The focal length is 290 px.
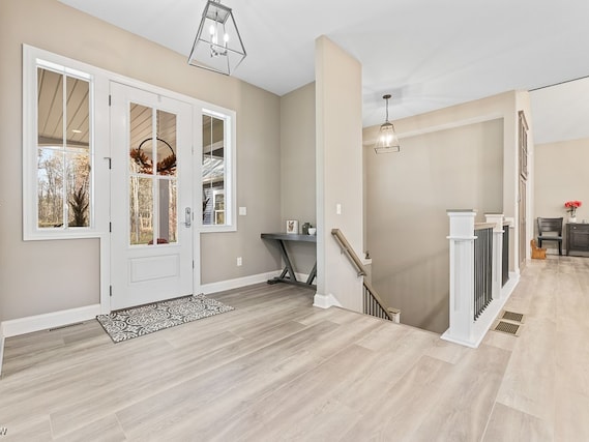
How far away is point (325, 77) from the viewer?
318cm

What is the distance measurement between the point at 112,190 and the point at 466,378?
3337 mm

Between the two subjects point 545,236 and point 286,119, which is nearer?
point 286,119

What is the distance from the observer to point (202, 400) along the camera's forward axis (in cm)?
156

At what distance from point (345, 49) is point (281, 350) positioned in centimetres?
332

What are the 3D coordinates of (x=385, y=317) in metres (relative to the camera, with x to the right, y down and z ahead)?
(1.26, 1.34, 4.11)

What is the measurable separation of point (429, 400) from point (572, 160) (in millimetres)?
9096

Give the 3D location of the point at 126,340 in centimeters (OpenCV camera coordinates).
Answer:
(-136, 96, 226)

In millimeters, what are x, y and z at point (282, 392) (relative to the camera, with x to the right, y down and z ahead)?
(-75, 978, 1644)

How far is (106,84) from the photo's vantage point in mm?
2826

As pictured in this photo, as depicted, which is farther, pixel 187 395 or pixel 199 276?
pixel 199 276

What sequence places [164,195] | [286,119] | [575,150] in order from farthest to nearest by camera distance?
[575,150] → [286,119] → [164,195]

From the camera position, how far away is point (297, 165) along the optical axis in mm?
4331

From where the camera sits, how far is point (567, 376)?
1876mm

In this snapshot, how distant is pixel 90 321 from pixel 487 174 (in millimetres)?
5960

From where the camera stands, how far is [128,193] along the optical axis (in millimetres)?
2984

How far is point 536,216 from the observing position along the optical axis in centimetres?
809

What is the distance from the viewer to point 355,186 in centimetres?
364

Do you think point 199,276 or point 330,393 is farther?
point 199,276

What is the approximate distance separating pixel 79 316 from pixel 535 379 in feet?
11.7

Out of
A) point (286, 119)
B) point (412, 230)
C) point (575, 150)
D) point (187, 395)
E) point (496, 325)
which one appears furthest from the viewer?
point (575, 150)

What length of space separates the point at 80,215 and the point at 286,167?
2743mm

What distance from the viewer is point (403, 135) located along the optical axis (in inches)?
236
